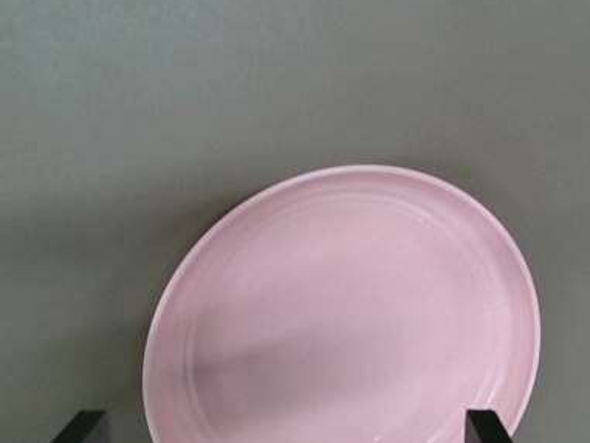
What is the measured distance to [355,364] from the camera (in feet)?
1.032

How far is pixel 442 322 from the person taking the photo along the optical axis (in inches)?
12.54

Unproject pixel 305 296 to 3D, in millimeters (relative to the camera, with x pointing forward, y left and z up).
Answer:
(301, -6, -37)

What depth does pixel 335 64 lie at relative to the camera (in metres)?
0.280

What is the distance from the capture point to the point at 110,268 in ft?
0.922

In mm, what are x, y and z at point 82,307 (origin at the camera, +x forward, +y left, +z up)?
(282, 97, -39)

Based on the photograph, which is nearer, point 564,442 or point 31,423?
point 31,423

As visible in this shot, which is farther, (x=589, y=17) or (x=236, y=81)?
(x=589, y=17)

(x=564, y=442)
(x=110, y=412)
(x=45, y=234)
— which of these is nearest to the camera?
(x=45, y=234)

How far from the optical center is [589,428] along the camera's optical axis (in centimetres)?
35.8

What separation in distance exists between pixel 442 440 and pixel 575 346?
9.6cm

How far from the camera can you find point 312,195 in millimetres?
285

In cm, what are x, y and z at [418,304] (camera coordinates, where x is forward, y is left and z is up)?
(31.4, -6.5, -4.3)

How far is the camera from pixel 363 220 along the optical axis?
11.67 inches

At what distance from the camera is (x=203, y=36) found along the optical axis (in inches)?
10.47

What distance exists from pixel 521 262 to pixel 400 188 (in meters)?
0.072

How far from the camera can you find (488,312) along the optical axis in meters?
0.316

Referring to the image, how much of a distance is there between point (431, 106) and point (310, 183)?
74mm

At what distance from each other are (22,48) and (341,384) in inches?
8.61

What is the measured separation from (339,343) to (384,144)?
4.09 inches

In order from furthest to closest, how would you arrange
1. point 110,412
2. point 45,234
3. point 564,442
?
point 564,442, point 110,412, point 45,234

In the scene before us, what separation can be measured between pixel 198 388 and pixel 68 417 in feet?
0.202
